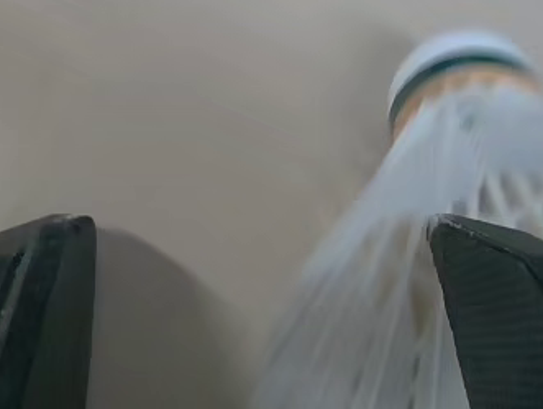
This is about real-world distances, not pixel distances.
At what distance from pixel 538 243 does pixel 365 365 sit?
0.030m

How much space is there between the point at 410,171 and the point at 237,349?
1.85 inches

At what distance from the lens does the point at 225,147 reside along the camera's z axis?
0.381 ft

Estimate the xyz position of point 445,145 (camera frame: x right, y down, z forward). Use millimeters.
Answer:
(32, -11, 122)

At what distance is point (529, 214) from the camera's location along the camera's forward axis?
0.398ft

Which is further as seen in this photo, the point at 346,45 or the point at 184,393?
the point at 346,45

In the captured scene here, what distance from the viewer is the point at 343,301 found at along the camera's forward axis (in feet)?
0.341

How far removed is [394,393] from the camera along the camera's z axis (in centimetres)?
9.7

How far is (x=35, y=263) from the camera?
2.87 inches

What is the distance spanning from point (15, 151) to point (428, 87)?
77 mm

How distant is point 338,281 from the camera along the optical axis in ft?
0.346

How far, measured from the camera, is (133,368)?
0.091 m

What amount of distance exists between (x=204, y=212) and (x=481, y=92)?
0.057 m

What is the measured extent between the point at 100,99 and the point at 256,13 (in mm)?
42

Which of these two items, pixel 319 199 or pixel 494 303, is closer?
pixel 494 303

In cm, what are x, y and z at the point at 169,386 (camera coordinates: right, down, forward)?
(-1.4, 2.6, 9.1)

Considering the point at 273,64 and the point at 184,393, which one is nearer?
the point at 184,393

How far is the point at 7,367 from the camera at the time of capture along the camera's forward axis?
59mm

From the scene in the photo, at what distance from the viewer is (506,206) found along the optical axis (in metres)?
0.121

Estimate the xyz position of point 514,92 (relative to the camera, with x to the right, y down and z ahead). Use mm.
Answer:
(45, -21, 125)

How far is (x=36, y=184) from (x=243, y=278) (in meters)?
0.037
